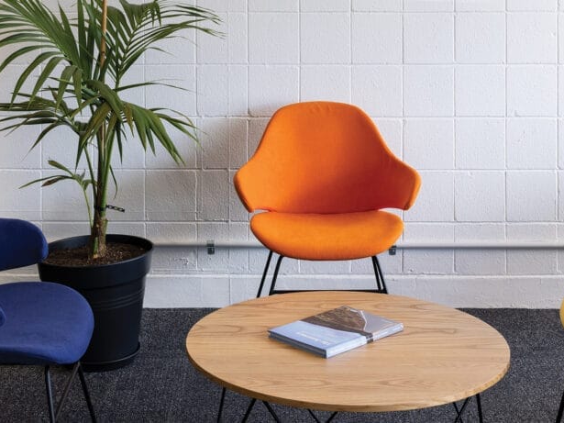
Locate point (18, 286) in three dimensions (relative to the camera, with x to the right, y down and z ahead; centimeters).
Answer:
(-78, 22, 244)

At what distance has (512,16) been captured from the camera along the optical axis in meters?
3.63

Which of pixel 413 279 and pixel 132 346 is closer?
pixel 132 346

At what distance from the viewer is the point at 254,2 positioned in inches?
142

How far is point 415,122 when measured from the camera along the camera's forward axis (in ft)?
12.1

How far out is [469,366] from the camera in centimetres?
181

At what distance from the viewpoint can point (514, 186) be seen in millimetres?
3733

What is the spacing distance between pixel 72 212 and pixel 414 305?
195cm

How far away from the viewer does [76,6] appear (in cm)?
358

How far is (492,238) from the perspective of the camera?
3766mm

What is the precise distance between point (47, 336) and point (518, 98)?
2.46m

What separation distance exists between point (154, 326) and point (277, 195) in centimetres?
77

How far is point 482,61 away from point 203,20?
1241 mm

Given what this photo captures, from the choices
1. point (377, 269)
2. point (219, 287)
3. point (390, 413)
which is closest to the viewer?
point (390, 413)

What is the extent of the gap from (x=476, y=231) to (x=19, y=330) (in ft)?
7.59

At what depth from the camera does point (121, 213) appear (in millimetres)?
3712

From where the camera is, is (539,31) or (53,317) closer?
(53,317)

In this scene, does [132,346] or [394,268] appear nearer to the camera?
[132,346]

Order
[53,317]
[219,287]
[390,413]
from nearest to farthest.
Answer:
[53,317] < [390,413] < [219,287]

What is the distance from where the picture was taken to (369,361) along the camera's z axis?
6.04ft

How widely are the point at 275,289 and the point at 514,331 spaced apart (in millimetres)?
1058

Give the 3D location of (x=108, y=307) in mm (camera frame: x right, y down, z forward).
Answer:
(-611, 339, 2894)

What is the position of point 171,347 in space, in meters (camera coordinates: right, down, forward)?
(-0.43, 0.53, 3.23)
